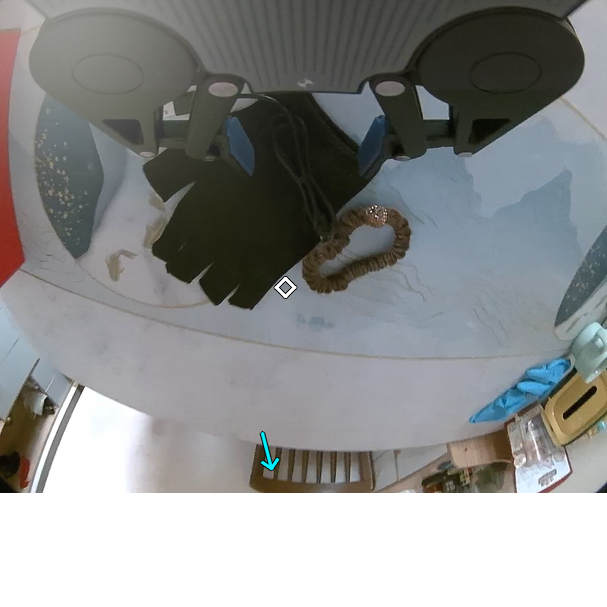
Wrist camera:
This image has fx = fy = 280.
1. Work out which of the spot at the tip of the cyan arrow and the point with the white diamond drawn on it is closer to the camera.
point with the white diamond drawn on it
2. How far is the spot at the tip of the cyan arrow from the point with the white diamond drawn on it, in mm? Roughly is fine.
969
